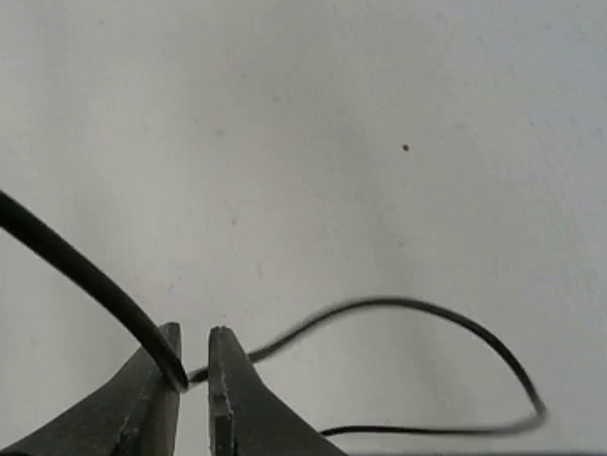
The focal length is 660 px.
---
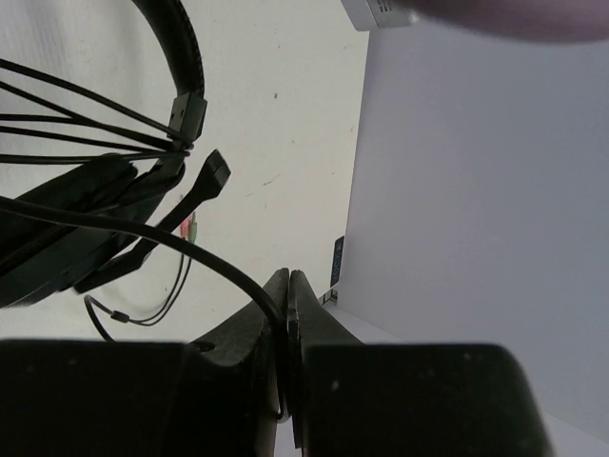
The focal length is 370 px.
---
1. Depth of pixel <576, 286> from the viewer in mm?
Around 529 mm.
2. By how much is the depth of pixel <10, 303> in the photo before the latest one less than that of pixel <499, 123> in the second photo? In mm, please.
137 mm.
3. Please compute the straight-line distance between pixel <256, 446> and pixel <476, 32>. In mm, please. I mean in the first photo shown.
Around 423 mm.
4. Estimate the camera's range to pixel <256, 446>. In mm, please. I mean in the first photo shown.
Around 81 mm.
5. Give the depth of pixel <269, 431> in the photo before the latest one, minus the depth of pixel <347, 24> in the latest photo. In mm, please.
-447 mm.
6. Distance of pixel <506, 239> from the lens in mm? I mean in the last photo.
Around 568 mm.
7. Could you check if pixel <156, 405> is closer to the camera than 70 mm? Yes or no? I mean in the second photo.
Yes.
